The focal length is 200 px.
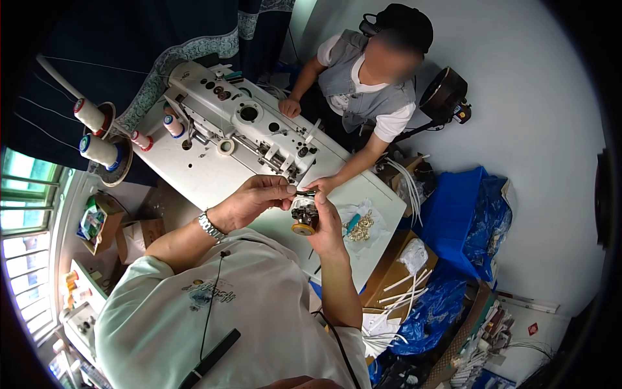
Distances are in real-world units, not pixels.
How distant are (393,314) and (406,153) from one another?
1344mm

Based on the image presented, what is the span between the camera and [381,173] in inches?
55.11

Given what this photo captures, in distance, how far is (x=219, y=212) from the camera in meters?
0.315

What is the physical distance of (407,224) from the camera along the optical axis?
53.11 inches

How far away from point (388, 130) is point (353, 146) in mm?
328

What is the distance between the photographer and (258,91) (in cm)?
71.4

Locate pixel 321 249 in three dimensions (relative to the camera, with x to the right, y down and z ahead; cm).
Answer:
(2.8, 9.5, 37.5)

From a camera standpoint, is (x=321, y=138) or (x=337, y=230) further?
(x=321, y=138)

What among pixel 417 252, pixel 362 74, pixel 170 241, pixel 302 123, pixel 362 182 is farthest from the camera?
pixel 417 252

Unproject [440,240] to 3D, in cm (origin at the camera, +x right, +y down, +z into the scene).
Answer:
(92.9, 28.0, 113.9)

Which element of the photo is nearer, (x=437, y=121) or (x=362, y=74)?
(x=362, y=74)

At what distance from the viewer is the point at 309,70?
71.4 cm

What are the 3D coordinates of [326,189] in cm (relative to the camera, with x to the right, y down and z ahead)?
(7.1, -3.6, 71.2)

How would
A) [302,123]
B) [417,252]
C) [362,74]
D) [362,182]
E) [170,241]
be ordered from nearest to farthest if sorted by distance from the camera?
[170,241]
[362,74]
[302,123]
[362,182]
[417,252]

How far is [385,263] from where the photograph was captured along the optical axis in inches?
41.37

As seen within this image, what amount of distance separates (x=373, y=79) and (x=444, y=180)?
4.177ft

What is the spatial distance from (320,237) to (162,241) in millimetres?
310

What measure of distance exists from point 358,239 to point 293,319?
1.862 ft

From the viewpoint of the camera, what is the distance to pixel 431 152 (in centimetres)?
138.9

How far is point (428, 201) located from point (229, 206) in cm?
160.6

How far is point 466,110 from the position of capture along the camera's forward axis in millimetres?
716

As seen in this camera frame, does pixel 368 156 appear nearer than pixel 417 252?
Yes

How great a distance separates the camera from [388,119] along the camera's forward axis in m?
0.657
